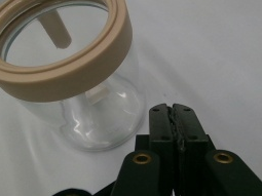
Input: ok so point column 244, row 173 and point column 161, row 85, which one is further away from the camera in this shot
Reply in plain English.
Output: Probably point column 161, row 85.
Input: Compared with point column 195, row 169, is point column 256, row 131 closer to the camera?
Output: No
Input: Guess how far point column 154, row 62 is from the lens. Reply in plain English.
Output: Looks like 21.4 cm.
